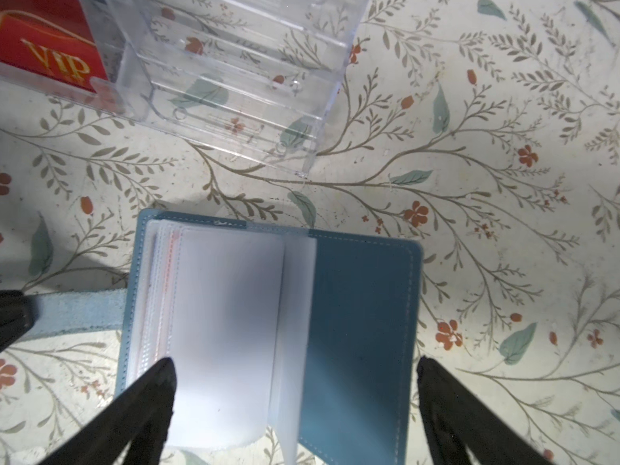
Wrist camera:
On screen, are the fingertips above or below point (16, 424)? Above
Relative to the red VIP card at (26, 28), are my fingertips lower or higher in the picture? Lower
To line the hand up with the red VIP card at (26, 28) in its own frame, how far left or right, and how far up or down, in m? Left by 0.122 m, up by 0.107 m
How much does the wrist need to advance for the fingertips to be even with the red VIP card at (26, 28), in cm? 8.5 cm
